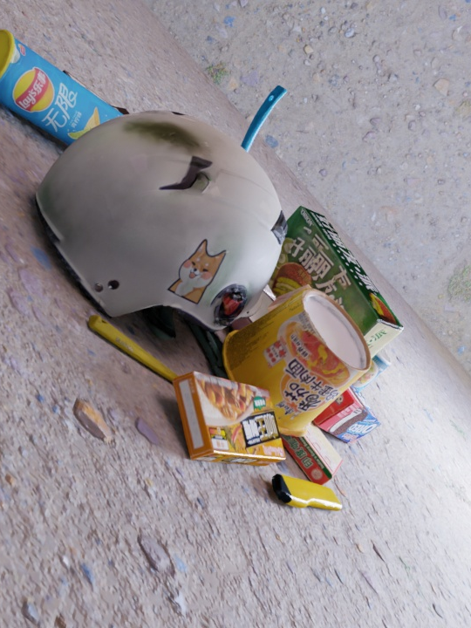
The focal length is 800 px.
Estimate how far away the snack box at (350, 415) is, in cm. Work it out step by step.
Edges: (322, 431), (360, 398)
Real size across the view ~ 6.5 cm
Size in the image = sqrt((360 - 322)**2 + (431 - 398)**2) = 50 px
Distance = focal length * real size / size in the image = 800 * 6.5 / 50 = 104.0 cm
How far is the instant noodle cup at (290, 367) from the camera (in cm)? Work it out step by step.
Edges: (238, 382), (331, 298)
Real size across the view ~ 13.7 cm
Size in the image = sqrt((331 - 238)**2 + (382 - 298)**2) = 125 px
Distance = focal length * real size / size in the image = 800 * 13.7 / 125 = 87.7 cm
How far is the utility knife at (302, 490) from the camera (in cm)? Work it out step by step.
Edges: (272, 487), (341, 503)
Real size across the view ~ 7.3 cm
Size in the image = sqrt((341 - 272)**2 + (503 - 487)**2) = 71 px
Distance = focal length * real size / size in the image = 800 * 7.3 / 71 = 82.3 cm
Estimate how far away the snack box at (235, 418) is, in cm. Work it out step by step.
Edges: (180, 417), (275, 417)
Real size across the view ~ 9.0 cm
Size in the image = 275 - 180 = 95 px
Distance = focal length * real size / size in the image = 800 * 9.0 / 95 = 75.8 cm
